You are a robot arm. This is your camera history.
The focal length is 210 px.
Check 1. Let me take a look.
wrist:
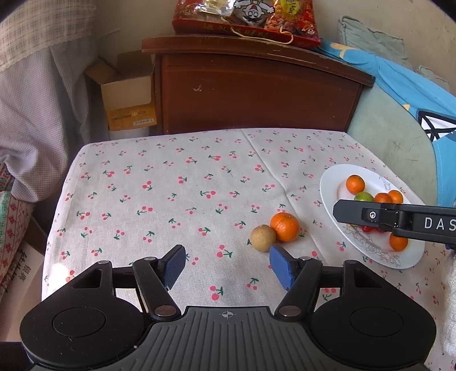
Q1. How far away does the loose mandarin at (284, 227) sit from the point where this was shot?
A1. 0.206 m.

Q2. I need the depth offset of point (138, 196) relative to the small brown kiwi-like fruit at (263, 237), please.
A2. 0.044 m.

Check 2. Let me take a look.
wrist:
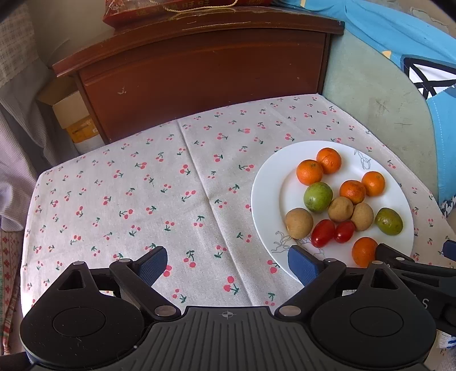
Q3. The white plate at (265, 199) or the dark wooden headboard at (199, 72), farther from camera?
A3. The dark wooden headboard.

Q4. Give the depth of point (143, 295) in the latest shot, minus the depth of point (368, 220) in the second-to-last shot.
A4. -0.066 m.

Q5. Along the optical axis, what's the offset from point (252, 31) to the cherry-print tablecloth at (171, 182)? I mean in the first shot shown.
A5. -0.161 m.

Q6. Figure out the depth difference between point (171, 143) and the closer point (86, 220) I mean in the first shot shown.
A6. 0.117 m.

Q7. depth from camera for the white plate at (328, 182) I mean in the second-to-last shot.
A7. 0.284 m.

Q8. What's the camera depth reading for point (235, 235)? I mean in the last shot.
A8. 0.208 m.

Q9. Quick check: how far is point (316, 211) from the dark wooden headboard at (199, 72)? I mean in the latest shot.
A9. 0.267 m.

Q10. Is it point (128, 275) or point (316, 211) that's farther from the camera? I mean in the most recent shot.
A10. Point (316, 211).

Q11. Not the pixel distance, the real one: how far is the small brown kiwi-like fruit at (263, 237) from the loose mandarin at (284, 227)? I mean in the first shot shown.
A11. 0.026 m.

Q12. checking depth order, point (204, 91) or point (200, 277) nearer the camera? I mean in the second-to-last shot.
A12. Point (200, 277).

